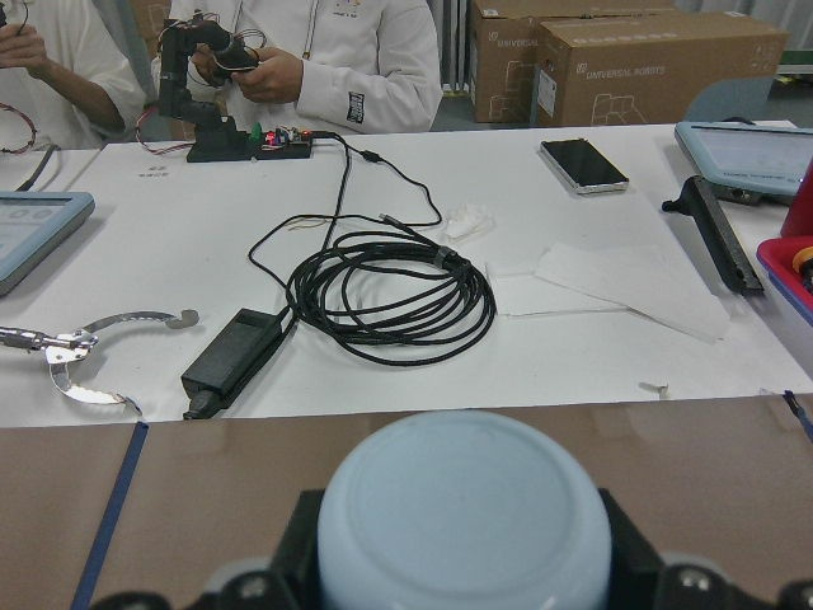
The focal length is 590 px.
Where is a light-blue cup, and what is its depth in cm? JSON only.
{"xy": [459, 508], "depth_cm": 11.9}
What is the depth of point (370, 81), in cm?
117.1
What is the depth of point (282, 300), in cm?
66.3
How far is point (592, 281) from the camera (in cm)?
67.8
